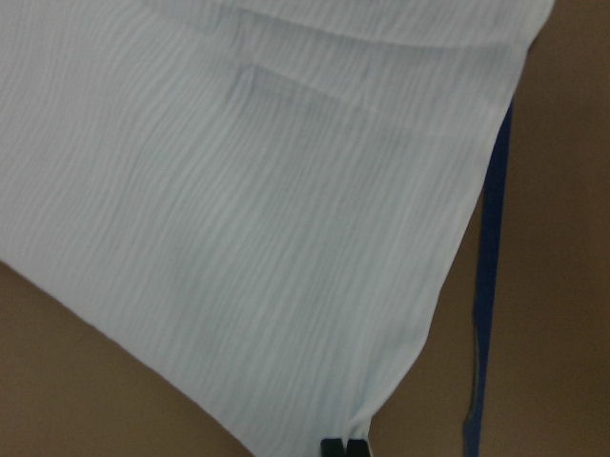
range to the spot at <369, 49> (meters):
0.227
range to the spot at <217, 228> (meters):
0.239
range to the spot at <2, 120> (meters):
0.267
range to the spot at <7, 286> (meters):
0.280
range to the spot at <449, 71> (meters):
0.222
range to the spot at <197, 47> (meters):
0.244
